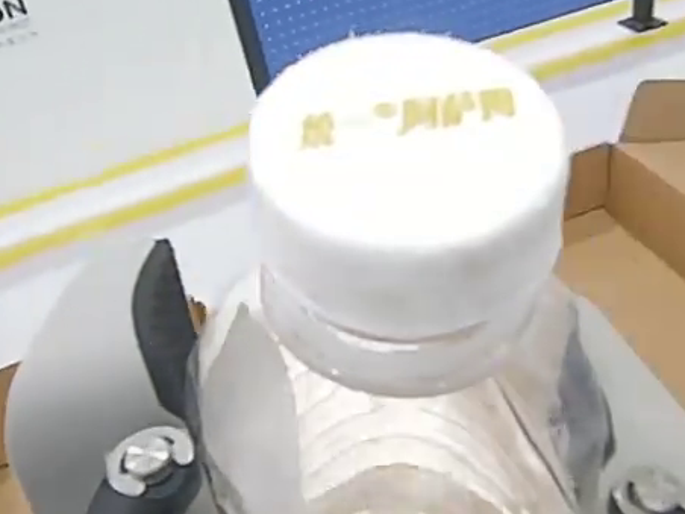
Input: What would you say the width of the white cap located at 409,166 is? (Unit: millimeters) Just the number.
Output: 35
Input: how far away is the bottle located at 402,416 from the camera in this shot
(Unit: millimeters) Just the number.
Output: 96
